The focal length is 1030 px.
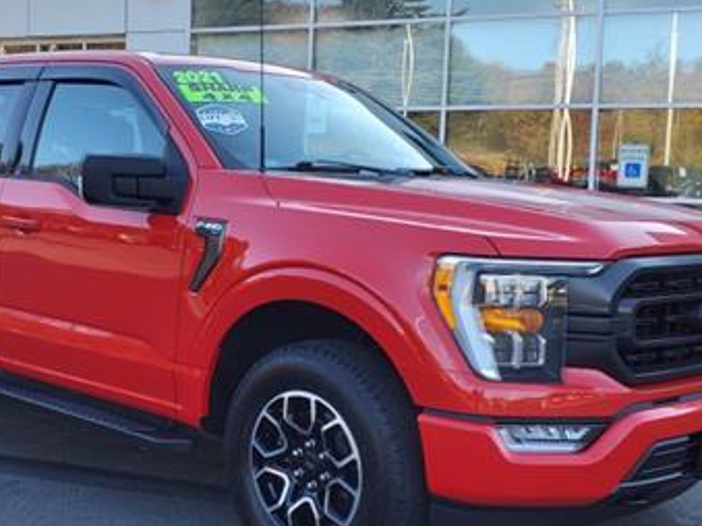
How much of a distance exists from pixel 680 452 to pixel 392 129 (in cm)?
224

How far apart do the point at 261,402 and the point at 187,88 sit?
144 centimetres

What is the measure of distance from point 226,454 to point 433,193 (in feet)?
4.18

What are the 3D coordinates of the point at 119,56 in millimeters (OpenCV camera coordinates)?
(-1050, -935, 4588)

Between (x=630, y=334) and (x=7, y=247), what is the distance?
2.87m

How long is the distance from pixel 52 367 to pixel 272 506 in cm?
138

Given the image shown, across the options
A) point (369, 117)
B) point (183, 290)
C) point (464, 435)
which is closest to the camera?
point (464, 435)

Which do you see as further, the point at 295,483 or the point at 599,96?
the point at 599,96

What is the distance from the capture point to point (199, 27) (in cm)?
1443

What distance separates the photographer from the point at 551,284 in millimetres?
3334

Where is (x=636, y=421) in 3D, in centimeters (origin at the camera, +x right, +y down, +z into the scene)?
(89, 50, 338)

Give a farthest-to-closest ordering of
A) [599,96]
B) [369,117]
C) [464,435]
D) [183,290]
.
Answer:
1. [599,96]
2. [369,117]
3. [183,290]
4. [464,435]

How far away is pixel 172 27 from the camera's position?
14.4m

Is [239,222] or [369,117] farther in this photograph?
[369,117]

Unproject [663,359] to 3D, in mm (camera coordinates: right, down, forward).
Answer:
(1038, 321, 3595)

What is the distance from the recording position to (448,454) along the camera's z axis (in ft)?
11.0

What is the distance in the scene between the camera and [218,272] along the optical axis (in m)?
3.93

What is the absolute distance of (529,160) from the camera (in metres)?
13.3

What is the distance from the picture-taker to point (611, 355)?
3.37 metres

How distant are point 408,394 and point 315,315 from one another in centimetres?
54

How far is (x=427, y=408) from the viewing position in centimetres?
342

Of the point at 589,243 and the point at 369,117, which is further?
the point at 369,117

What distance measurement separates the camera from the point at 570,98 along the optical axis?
13.1 metres
